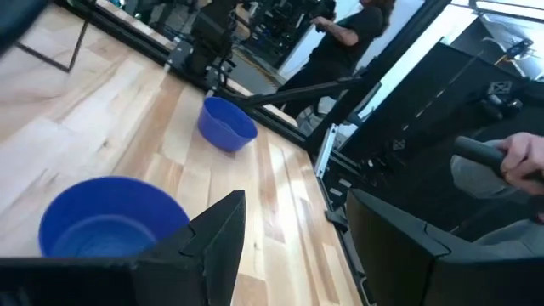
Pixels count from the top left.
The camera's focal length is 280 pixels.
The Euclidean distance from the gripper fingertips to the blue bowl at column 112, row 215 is 24.1 centimetres.
